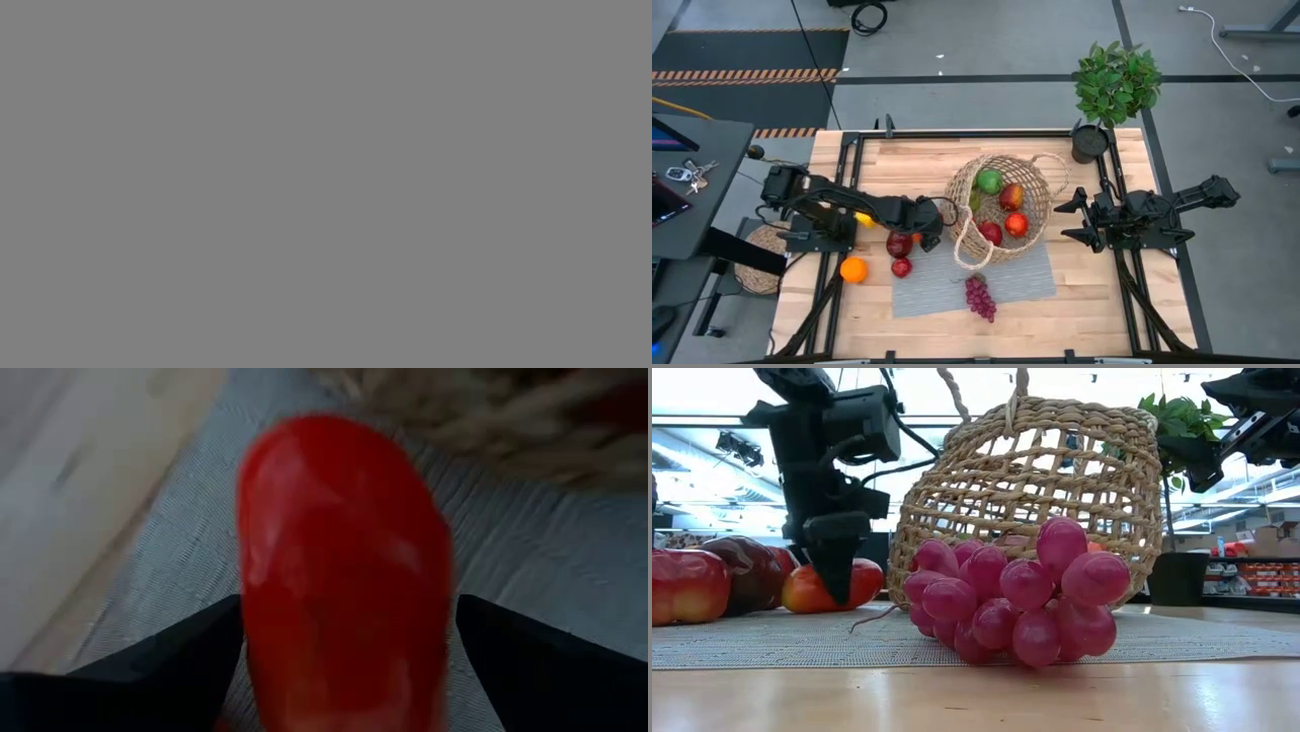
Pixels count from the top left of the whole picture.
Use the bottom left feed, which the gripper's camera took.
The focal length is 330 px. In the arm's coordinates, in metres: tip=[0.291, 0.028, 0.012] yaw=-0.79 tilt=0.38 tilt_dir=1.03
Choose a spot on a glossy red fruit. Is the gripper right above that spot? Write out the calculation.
Glossy red fruit: pixel (344, 520)
Spot straight below the gripper: (356, 610)
Offset right in the image ≈ -0.003 m
Offset up in the image ≈ 0.028 m
Image right, in the arm's axes = (cos(yaw), sin(yaw)) = (cos(-0.79), sin(-0.79)) = (0.704, -0.710)
Image up, in the arm's axes = (-sin(yaw), cos(yaw)) = (0.710, 0.704)
Move = offset right · image right + offset up · image up = -0.003 · (0.704, -0.710) + 0.028 · (0.710, 0.704) = (0.018, 0.022) m
New position = tip + move = (0.291, 0.028) + (0.018, 0.022) = (0.309, 0.050) m
Length of the move = √(0.018² + 0.022²) = 0.028 m
Lined up (within 0.02 m)? 0.028 ≥ 0.02, so no
